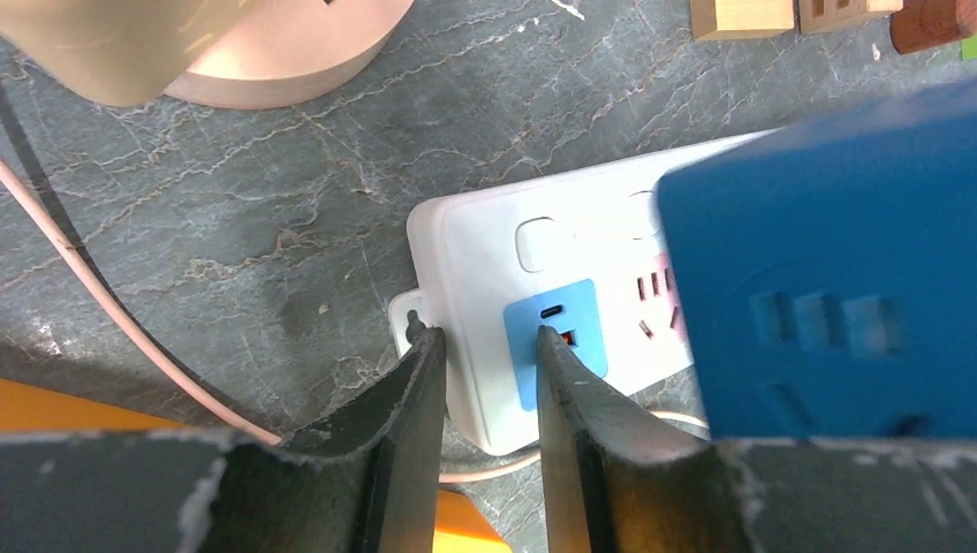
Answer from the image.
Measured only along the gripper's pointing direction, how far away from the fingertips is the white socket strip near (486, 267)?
1.1 centimetres ahead.
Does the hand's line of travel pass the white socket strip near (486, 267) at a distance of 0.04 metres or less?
Yep
